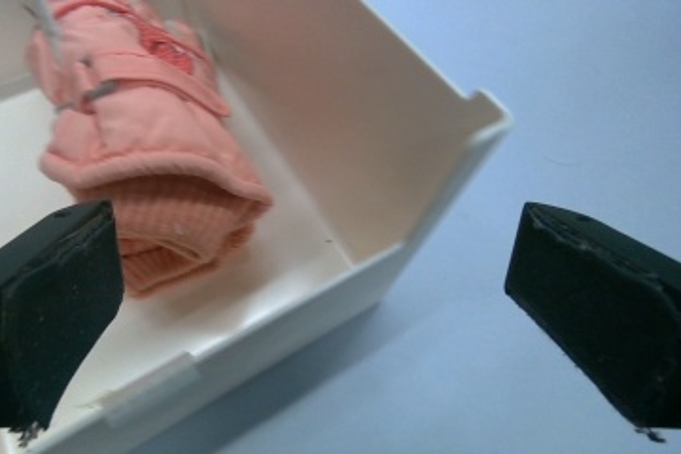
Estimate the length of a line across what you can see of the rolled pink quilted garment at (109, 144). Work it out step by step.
True size ~ 8.7 cm
Opposite edges: (45, 173), (219, 95)
Apparent size = sqrt((219 - 45)**2 + (173 - 95)**2) = 191 px
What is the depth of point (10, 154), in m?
0.273
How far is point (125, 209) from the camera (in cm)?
15.4
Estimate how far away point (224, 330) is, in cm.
22.4
